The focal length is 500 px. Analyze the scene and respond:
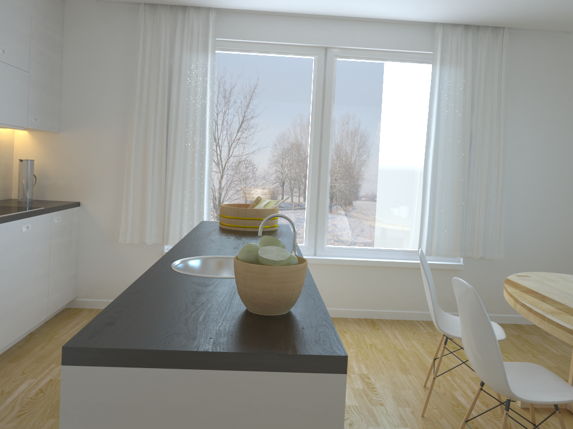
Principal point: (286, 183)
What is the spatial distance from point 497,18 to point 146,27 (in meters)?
3.02

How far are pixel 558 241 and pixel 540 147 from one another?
89 centimetres

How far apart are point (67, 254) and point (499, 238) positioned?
380 cm

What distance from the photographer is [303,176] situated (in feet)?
15.0

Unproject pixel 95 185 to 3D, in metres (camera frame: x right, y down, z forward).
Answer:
(-1.70, 0.02, 4.40)

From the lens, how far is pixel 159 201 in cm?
435

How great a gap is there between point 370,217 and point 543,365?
1796mm

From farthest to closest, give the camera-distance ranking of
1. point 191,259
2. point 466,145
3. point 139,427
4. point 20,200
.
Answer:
point 466,145, point 20,200, point 191,259, point 139,427

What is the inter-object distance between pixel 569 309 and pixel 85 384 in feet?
7.48

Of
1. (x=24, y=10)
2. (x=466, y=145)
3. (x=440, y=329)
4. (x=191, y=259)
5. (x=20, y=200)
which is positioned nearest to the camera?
(x=191, y=259)

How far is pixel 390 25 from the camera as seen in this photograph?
4.47 meters

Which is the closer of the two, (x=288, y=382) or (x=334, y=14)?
(x=288, y=382)

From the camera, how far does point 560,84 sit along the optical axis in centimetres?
457

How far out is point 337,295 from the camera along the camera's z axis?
4.53 metres

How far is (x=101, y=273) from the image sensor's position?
14.5 ft

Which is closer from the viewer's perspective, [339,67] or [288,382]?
[288,382]

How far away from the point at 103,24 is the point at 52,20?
416 millimetres

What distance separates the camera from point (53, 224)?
385cm

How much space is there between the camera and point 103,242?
441 cm

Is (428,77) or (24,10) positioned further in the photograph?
(428,77)

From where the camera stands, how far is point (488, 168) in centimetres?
448

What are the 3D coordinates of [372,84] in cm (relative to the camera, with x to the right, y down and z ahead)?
(79, -91, 458)

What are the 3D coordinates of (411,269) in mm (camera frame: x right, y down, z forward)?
(1146, 795, 4557)
